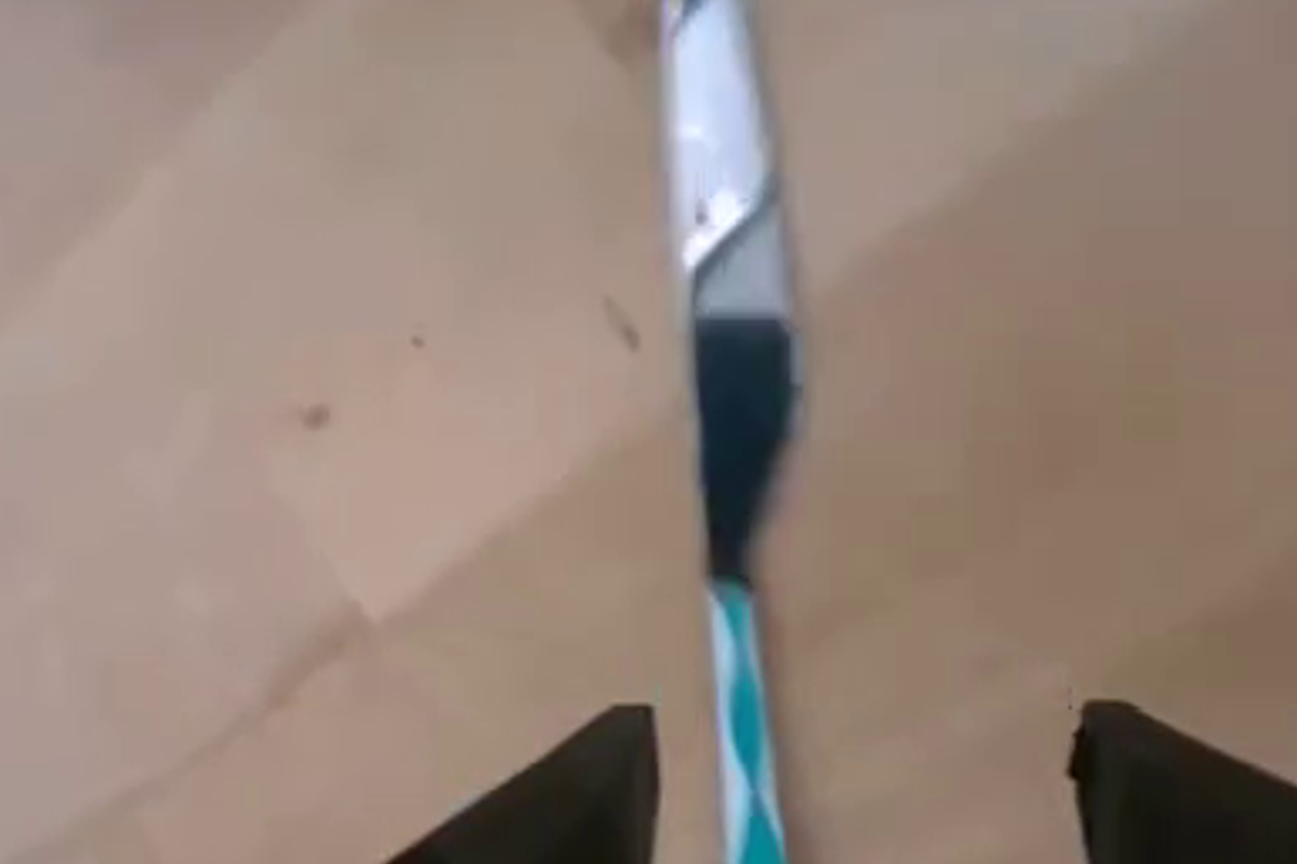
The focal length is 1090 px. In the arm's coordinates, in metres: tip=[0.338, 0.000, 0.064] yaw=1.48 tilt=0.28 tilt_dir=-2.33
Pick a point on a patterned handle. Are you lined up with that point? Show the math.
Patterned handle: pixel (754, 781)
Going straight down, the gripper lands at: (920, 611)
Error right in the picture ≈ -0.028 m
Error up in the picture ≈ -0.033 m
Picture right, in the arm's axes = (cos(yaw), sin(yaw)) = (cos(1.48), sin(1.48)) = (0.091, 0.996)
Picture up, in the arm's axes = (-sin(yaw), cos(yaw)) = (-0.996, 0.091)
Move = error right × picture right + error up × picture up = -0.028 × (0.091, 0.996) + (-0.033) × (-0.996, 0.091) = (0.030, -0.031) m
New position = tip + move = (0.338, 0.000) + (0.030, -0.031) = (0.368, -0.031) m
Distance to move = √(0.030² + (-0.031)²) = 0.043 m
Lined up (within 0.02 m)? 0.043 ≥ 0.02, so no
